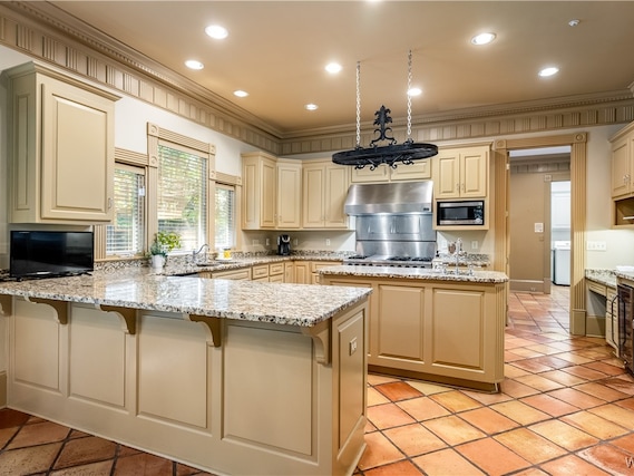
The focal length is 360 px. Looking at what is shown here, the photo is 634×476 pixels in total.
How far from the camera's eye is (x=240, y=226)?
17.3 feet

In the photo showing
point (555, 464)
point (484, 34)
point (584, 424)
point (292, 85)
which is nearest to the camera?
point (555, 464)

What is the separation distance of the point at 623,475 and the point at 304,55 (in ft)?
12.3

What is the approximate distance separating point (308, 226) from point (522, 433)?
13.2 ft

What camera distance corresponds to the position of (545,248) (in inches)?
292

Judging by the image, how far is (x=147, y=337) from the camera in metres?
2.10

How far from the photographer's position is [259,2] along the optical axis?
2633 mm

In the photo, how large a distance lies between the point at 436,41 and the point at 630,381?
3374 mm

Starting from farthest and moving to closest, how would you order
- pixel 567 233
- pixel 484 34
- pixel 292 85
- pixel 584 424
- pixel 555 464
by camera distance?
pixel 567 233, pixel 292 85, pixel 484 34, pixel 584 424, pixel 555 464

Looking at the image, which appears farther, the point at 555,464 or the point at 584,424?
the point at 584,424

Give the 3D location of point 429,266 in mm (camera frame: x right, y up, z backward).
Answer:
(1472, -378, -4703)

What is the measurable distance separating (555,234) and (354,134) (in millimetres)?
6009

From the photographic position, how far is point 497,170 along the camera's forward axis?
4930mm

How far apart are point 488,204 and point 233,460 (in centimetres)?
418

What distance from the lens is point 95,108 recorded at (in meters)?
2.82

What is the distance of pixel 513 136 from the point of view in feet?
15.9

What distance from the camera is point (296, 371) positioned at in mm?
1745

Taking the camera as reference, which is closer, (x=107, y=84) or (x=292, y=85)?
(x=107, y=84)

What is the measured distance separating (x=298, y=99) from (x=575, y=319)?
447 cm

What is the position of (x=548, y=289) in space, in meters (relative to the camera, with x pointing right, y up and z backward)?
(4.80, -1.06, -7.42)

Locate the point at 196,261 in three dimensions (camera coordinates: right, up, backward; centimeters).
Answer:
(-141, -27, -423)

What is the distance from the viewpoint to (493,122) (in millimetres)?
4930

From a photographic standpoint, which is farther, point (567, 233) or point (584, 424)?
point (567, 233)
